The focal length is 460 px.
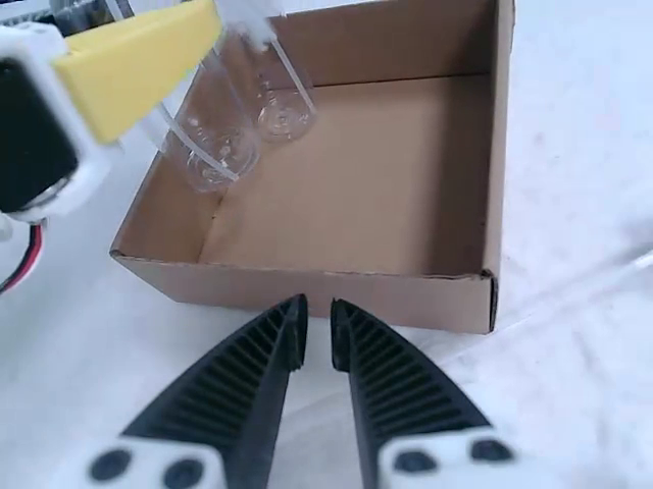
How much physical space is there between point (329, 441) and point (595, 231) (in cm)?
16.3

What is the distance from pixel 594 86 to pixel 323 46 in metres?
0.169

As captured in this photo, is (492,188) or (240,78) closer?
(492,188)

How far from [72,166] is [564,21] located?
32.9cm

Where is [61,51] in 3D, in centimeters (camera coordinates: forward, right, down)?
(12.0, -7.1, -5.0)

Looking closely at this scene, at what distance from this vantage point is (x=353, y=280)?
18.0 centimetres

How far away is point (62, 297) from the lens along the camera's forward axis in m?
0.284

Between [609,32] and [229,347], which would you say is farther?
[609,32]

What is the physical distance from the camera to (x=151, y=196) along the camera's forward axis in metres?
0.238

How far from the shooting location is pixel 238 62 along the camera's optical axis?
285 mm

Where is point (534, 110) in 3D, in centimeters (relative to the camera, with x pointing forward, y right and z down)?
(28.1, 12.1, -8.2)

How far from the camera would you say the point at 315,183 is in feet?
0.944

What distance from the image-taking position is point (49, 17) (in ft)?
0.542

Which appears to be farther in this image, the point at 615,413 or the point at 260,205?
the point at 260,205

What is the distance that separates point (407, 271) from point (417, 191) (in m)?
0.055

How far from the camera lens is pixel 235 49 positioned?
0.280 m

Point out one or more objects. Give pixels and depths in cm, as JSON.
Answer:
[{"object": "held bottle", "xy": [210, 143], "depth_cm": 27.7}, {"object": "box", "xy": [337, 276], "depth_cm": 17.8}]

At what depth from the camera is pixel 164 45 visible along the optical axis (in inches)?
5.78
